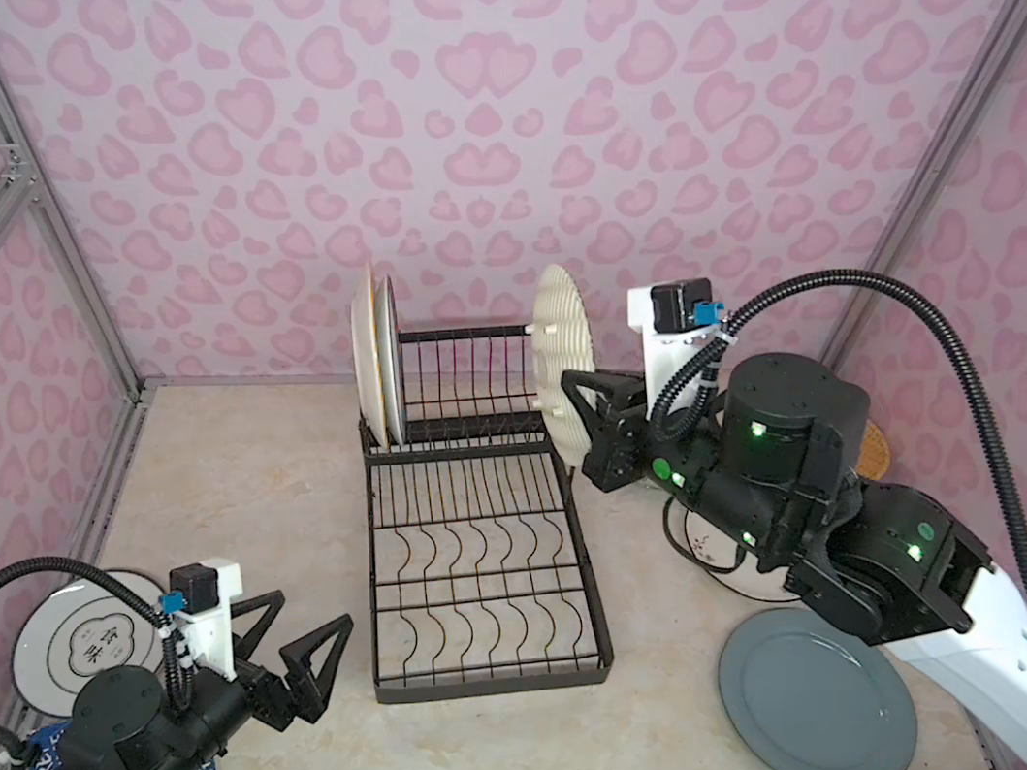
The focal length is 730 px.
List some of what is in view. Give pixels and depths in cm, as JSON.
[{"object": "star plate yellow rim", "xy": [365, 320], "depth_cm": 72.5}, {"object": "white plate orange sunburst", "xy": [396, 398], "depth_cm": 92.4}]
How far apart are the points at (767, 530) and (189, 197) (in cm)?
88.3
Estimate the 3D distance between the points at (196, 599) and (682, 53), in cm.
82.6
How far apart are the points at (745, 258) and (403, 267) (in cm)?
51.6
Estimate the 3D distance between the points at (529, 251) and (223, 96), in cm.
46.5
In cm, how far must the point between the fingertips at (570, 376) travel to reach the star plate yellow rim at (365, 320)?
23.9
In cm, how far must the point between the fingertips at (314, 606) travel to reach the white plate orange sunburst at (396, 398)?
33.7
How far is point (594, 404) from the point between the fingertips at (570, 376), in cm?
3.1
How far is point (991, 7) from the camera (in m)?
0.83
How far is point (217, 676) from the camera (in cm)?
57.7
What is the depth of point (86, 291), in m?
1.09
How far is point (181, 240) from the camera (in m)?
1.06
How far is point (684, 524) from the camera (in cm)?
102.7
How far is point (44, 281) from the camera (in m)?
1.02
